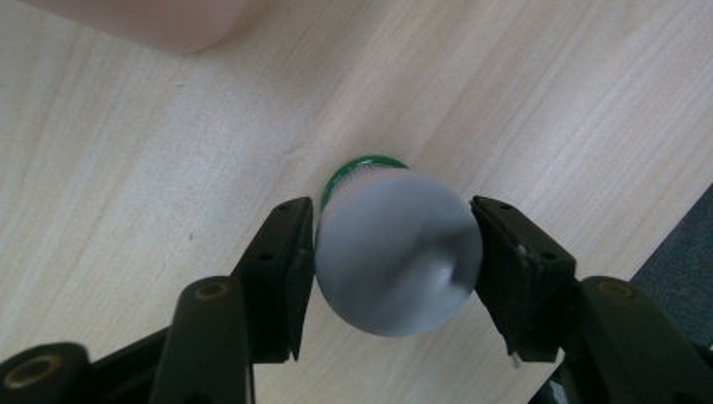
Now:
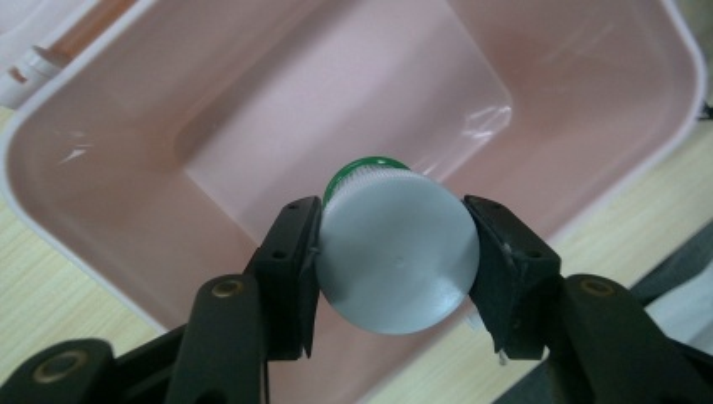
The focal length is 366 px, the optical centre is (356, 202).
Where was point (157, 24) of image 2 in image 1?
out of view
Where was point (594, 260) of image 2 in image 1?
out of view
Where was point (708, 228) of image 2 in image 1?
out of view
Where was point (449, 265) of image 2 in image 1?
moved
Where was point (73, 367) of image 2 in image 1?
on the gripper
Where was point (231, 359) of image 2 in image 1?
on the gripper
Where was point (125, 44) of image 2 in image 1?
out of view
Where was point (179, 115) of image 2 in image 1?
out of view
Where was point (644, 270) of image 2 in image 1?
out of view
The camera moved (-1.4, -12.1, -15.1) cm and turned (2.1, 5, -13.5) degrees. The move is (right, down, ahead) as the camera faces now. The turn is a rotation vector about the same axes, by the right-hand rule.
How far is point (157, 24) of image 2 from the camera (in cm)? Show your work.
In image 1: out of view, so can't triangulate
Estimated depth ≈ 12.1 cm
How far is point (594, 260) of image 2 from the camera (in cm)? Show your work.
In image 1: out of view, so can't triangulate
Estimated depth ≈ 29.9 cm
